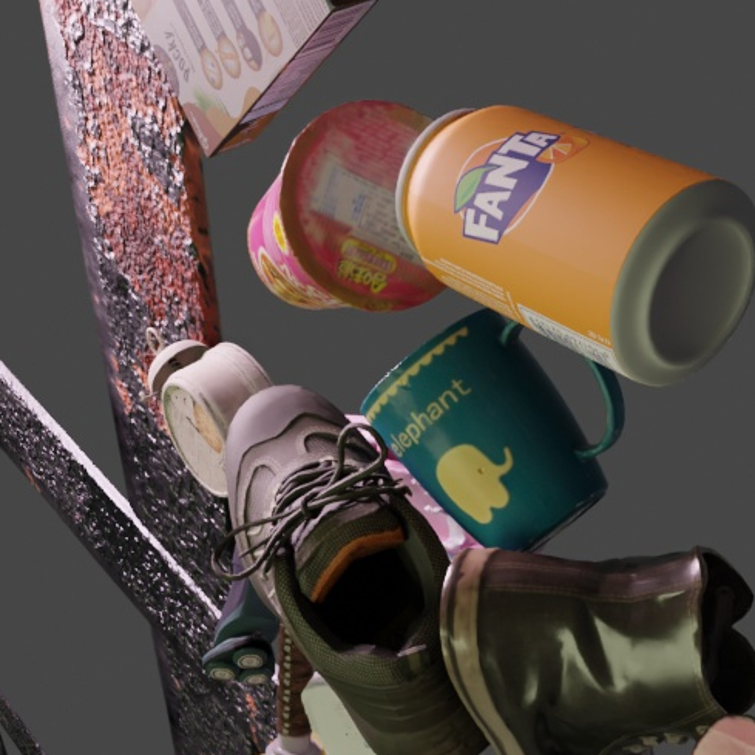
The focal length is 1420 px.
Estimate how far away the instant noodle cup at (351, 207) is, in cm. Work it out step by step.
Opposite edges: (354, 101), (354, 308)
True size ~ 10.3 cm
Size in pixels = 308 - 101 = 207 px
Distance from the camera = focal length * true size / size in pixels = 1420 * 10.3 / 207 = 70.7 cm
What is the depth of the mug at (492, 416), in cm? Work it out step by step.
Opposite edges: (434, 336), (590, 509)
True size ~ 11.0 cm
Size in pixels = sqrt((590 - 434)**2 + (509 - 336)**2) = 233 px
Distance from the camera = focal length * true size / size in pixels = 1420 * 11.0 / 233 = 67.0 cm
